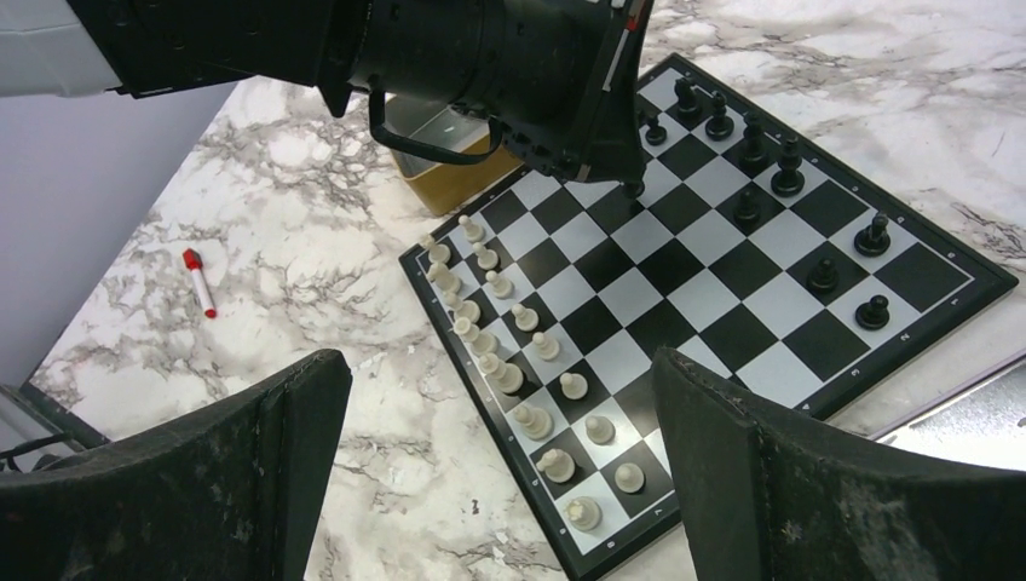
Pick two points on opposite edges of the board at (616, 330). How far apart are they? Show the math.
True size ≈ 28.3 cm
Edges: (485, 423), (848, 167)
Size in the image = √((848 - 485)² + (423 - 167)²) = 444 px
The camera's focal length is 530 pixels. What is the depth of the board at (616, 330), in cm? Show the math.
Depth = focal length · true size / size in the image = 530 · 28.3 / 444 = 33.8 cm
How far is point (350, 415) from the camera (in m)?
0.407
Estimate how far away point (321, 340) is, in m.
0.453
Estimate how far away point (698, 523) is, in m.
0.112
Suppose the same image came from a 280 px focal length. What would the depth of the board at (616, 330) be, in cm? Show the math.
Depth = focal length · true size / size in the image = 280 · 28.3 / 444 = 17.8 cm
